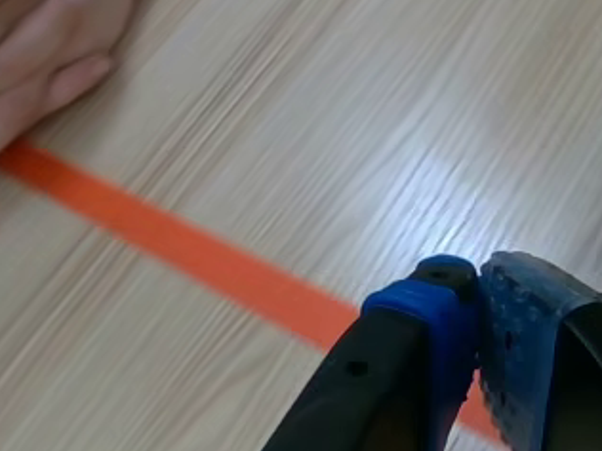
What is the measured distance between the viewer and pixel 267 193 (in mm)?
318

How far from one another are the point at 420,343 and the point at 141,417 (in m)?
0.21

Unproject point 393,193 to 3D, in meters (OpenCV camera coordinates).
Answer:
(0.036, -0.013, 0.292)

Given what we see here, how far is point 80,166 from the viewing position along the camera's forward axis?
37.4 cm

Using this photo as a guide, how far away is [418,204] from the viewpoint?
0.28 metres

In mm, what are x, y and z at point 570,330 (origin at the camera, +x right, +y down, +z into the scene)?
(33, 13, 89)

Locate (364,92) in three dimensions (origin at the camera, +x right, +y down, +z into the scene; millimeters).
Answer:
(28, -58, 328)

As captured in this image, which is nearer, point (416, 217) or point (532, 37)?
point (416, 217)

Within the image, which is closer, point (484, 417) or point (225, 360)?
point (484, 417)

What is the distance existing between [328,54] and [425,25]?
0.153ft

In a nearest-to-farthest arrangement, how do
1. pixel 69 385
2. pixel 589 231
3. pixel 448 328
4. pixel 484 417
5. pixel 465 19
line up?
pixel 448 328
pixel 484 417
pixel 589 231
pixel 69 385
pixel 465 19

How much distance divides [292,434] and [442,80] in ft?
0.85

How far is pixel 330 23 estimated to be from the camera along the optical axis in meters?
0.36

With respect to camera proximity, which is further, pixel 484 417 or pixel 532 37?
pixel 532 37

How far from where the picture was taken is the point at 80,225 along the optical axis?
13.87 inches

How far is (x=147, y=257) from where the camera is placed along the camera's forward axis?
1.066 ft

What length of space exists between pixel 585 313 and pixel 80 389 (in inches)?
9.74

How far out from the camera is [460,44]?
0.32 meters

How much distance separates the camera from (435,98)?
1.018 ft

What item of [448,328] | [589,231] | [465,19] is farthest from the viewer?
[465,19]

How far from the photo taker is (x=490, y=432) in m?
0.23

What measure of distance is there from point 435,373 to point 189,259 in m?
0.22
